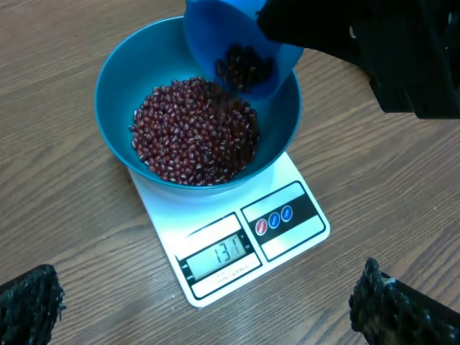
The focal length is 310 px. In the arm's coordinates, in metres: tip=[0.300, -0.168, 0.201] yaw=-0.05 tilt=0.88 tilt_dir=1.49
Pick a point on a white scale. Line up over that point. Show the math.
White scale: at (232, 231)
Spot straight below the gripper: (201, 303)
Offset right in the picture ≈ 0.027 m
Offset up in the picture ≈ 0.062 m
Picture right, in the arm's axes = (cos(yaw), sin(yaw)) = (cos(-0.05), sin(-0.05)) = (0.999, -0.050)
Picture up, in the arm's axes = (-sin(yaw), cos(yaw)) = (0.050, 0.999)
Move = offset right × picture right + offset up × picture up = 0.027 × (0.999, -0.050) + 0.062 × (0.050, 0.999) = (0.030, 0.061) m
Target = tip + move = (0.300, -0.168) + (0.030, 0.061) = (0.330, -0.107) m
Distance to move = √(0.030² + 0.061²) = 0.068 m
Already lined up (within 0.02 m)? 0.068 ≥ 0.02, so no
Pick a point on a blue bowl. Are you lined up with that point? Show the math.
Blue bowl: at (150, 60)
Spot straight below the gripper: (201, 303)
Offset right in the picture ≈ -0.055 m
Offset up in the picture ≈ 0.211 m
Picture right, in the arm's axes = (cos(yaw), sin(yaw)) = (cos(-0.05), sin(-0.05)) = (0.999, -0.050)
Picture up, in the arm's axes = (-sin(yaw), cos(yaw)) = (0.050, 0.999)
Move = offset right × picture right + offset up × picture up = -0.055 × (0.999, -0.050) + 0.211 × (0.050, 0.999) = (-0.044, 0.214) m
Target = tip + move = (0.300, -0.168) + (-0.044, 0.214) = (0.256, 0.046) m
Distance to move = √((-0.044)² + 0.214²) = 0.218 m
Lined up (within 0.02 m)? 0.218 ≥ 0.02, so no
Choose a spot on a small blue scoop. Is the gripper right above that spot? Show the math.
Small blue scoop: at (221, 27)
Spot straight below the gripper: (201, 303)
Offset right in the picture ≈ 0.008 m
Offset up in the picture ≈ 0.181 m
Picture right, in the arm's axes = (cos(yaw), sin(yaw)) = (cos(-0.05), sin(-0.05)) = (0.999, -0.050)
Picture up, in the arm's axes = (-sin(yaw), cos(yaw)) = (0.050, 0.999)
Move = offset right × picture right + offset up × picture up = 0.008 × (0.999, -0.050) + 0.181 × (0.050, 0.999) = (0.017, 0.180) m
Target = tip + move = (0.300, -0.168) + (0.017, 0.180) = (0.317, 0.012) m
Distance to move = √(0.017² + 0.180²) = 0.181 m
Lined up (within 0.02 m)? 0.181 ≥ 0.02, so no
